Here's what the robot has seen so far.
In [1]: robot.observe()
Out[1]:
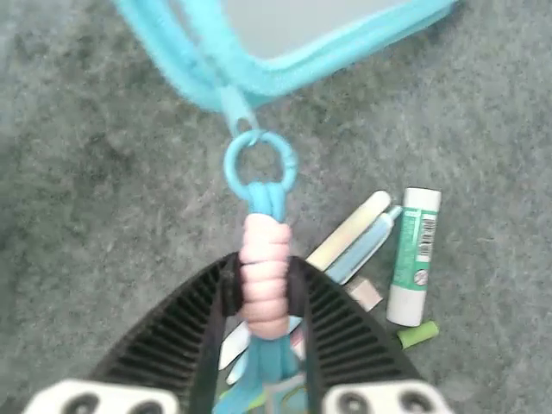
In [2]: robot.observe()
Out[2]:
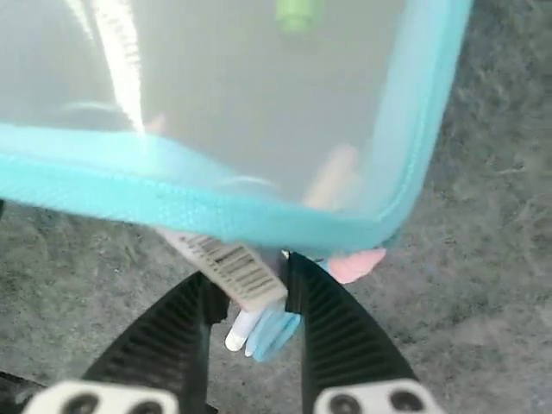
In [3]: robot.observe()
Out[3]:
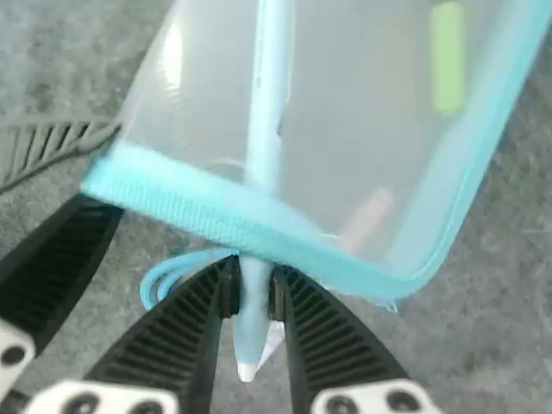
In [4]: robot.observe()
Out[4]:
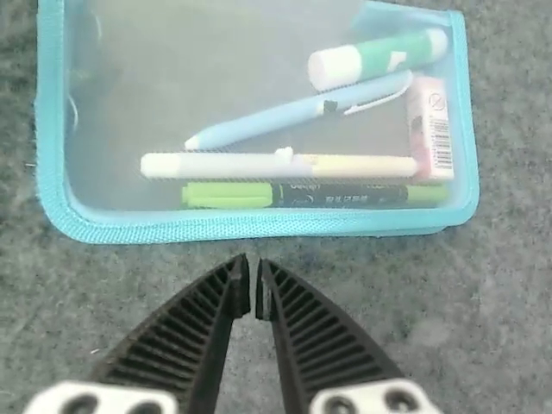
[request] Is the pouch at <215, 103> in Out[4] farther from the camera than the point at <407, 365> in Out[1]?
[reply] yep
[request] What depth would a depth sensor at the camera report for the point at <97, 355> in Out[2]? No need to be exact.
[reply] around 255 mm
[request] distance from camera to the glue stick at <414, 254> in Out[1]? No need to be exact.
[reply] around 234 mm
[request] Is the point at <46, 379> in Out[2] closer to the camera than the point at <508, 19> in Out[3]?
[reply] nope
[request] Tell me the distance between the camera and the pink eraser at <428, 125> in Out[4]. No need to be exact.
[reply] around 223 mm
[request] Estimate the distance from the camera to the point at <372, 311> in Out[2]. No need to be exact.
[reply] around 236 mm
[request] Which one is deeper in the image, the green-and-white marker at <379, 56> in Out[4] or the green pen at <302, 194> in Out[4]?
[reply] the green-and-white marker
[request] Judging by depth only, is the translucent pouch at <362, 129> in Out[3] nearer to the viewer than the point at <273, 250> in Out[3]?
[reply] nope
